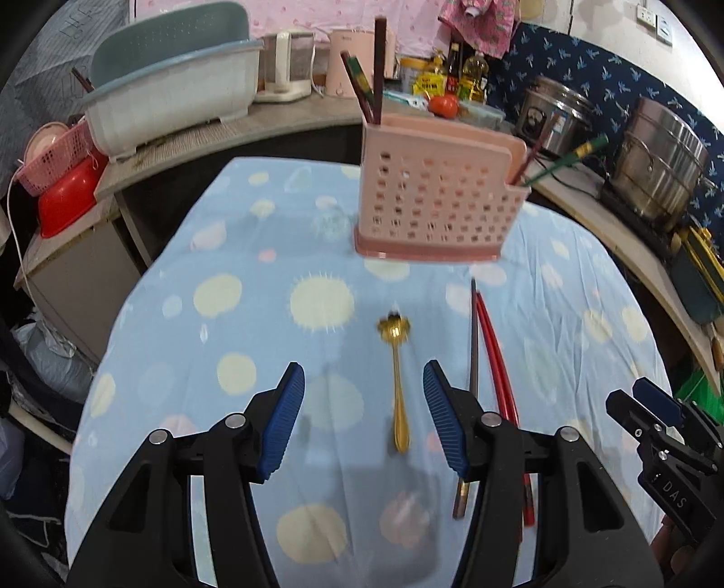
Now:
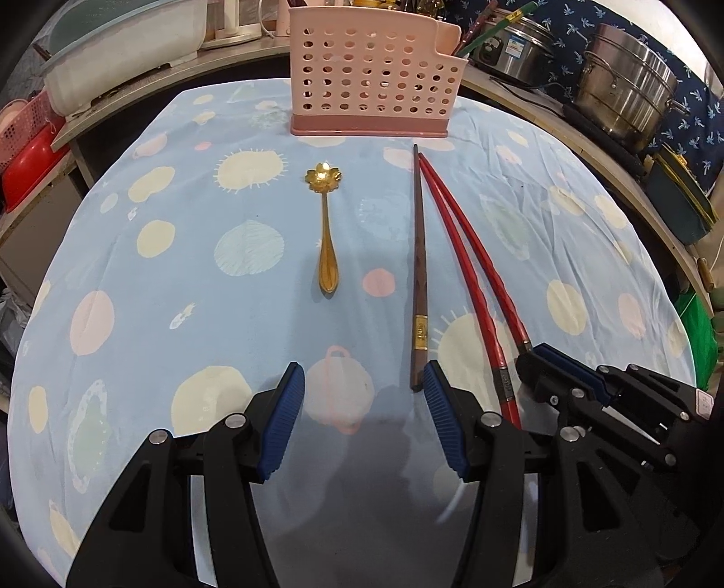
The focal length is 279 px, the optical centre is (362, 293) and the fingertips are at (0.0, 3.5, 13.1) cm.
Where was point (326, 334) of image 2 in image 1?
[398, 483]
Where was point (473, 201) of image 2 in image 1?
[518, 347]
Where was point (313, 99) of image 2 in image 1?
[382, 225]
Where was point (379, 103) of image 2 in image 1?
[444, 232]
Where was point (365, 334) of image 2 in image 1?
[425, 482]
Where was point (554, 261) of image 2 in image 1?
[576, 401]
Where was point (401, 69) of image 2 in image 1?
[469, 201]
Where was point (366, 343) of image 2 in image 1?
[425, 489]
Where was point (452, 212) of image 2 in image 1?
[500, 365]
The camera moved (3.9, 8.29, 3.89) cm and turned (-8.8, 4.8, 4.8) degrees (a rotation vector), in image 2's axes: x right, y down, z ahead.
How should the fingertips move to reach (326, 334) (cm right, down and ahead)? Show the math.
Same point in image 1: (398, 483)
Lens distortion: too large to triangulate
Depth ≈ 14.2 cm
Right of the camera = (x - centre x) * depth / focal length = (326 - 362) * 14.2 / 279 = -1.8 cm
Down from the camera = (y - centre y) * depth / focal length = (334 - 293) * 14.2 / 279 = 2.1 cm
From the fingertips = (right, down, depth) - fingertips = (-1.8, 2.1, 14.2) - (0.0, 3.5, 13.1) = (-1.8, -1.4, 1.1) cm
Between the fingers? maybe
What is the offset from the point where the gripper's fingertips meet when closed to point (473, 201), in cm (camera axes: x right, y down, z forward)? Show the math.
Same point in image 1: (518, 347)
Lens distortion: too large to triangulate
Depth ≈ 21.9 cm
Right of the camera ≈ 9.6 cm
Down from the camera ≈ -8.0 cm
From the fingertips = (right, down, depth) - fingertips = (9.6, -8.0, 21.9) - (0.0, 3.5, 13.1) = (9.6, -11.5, 8.8) cm
Between the fingers? no
